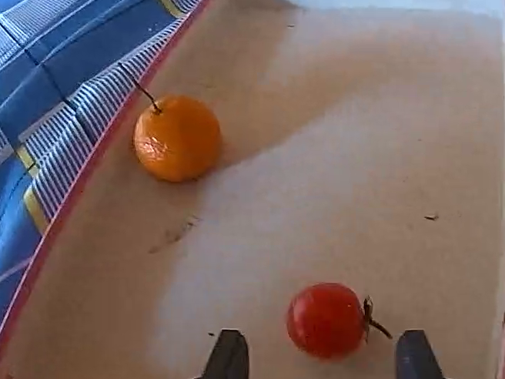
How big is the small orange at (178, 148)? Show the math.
Physical size ≈ 4.0 cm
Endpoints: (168, 95), (185, 180)
Size in the image = √((185 - 168)² + (180 - 95)²) = 87 px
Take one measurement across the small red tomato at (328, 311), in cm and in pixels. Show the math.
Physical size ≈ 2.6 cm
Endpoints: (316, 283), (347, 355)
Size in the image = √((347 - 316)² + (355 - 283)²) = 78 px
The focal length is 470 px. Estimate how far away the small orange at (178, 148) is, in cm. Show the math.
Depth = focal length · physical size / size in the image = 470 · 4.0 / 87 = 21.6 cm
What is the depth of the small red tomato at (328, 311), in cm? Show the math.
Depth = focal length · physical size / size in the image = 470 · 2.6 / 78 = 15.7 cm
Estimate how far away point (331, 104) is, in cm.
23.5
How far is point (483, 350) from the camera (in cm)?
15.5
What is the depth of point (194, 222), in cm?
20.8
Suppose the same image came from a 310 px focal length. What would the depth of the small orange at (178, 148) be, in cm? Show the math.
Depth = focal length · physical size / size in the image = 310 · 4.0 / 87 = 14.3 cm
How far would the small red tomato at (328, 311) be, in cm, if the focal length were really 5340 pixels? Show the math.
Depth = focal length · physical size / size in the image = 5340 · 2.6 / 78 = 178.0 cm
